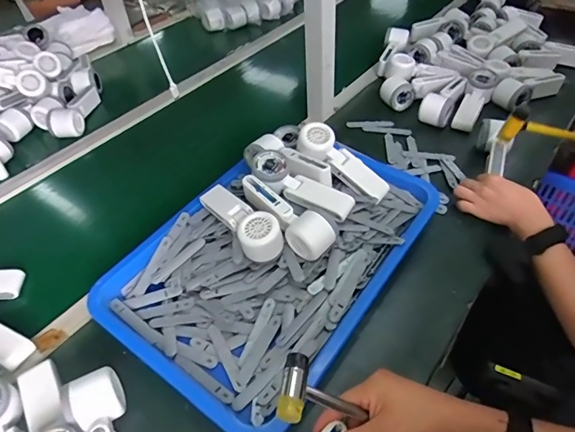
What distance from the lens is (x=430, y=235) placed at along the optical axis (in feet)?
2.179

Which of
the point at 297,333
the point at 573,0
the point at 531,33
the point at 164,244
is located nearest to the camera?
the point at 297,333

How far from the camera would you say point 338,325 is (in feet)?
1.753

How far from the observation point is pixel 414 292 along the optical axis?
59.4 centimetres

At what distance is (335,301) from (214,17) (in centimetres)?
105.6

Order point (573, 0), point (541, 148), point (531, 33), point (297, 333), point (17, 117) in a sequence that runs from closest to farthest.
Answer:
point (297, 333), point (541, 148), point (17, 117), point (531, 33), point (573, 0)

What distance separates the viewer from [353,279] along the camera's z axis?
0.558 meters

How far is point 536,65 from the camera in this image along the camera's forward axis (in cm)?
97.2

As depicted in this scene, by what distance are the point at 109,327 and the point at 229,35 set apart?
1.061 metres

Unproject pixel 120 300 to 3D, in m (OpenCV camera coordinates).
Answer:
(-0.234, 0.118, 0.585)

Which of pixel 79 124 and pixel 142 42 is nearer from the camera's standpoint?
pixel 79 124

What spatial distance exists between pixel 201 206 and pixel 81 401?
1.027ft

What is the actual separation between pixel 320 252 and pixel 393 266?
106 millimetres

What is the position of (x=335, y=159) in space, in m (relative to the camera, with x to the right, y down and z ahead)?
(0.078, -0.091, 0.674)

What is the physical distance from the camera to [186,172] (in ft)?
3.345

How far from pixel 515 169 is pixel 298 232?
19.43 inches

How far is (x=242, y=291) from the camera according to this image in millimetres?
573

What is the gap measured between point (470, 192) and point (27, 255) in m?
0.914

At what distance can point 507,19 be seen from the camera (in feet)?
3.619

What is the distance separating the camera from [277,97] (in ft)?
3.093

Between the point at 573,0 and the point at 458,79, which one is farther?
the point at 573,0

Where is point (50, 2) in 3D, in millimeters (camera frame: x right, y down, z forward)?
(-915, -826, 1616)

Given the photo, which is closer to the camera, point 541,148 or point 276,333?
point 276,333
